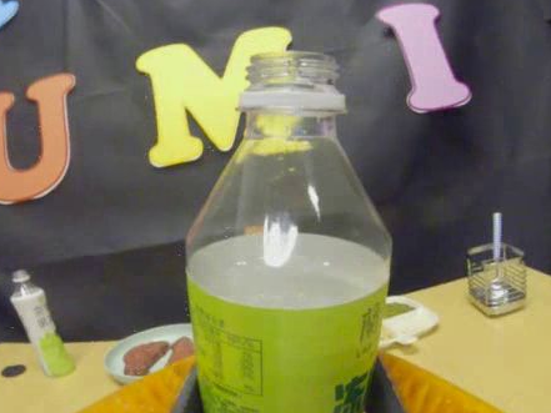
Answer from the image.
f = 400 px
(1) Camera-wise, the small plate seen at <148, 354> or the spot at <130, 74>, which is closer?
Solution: The small plate seen at <148, 354>.
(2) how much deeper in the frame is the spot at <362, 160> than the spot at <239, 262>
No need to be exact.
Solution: About 68 cm.
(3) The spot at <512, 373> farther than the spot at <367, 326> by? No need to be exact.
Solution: About 27 cm.
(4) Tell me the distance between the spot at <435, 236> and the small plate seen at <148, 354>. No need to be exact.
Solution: About 62 cm.
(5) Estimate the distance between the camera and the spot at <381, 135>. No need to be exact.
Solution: About 78 cm.
